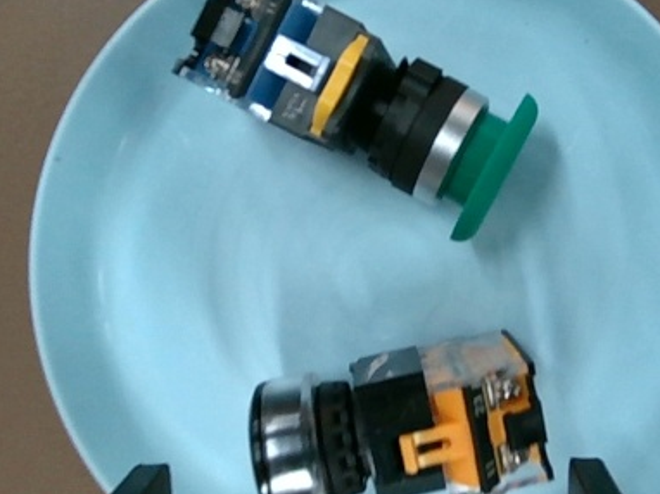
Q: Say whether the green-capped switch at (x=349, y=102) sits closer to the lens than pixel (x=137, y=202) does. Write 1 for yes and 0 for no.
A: 1
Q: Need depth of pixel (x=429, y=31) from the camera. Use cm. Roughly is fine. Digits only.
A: 17
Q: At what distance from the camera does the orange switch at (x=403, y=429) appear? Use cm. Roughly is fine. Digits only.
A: 15
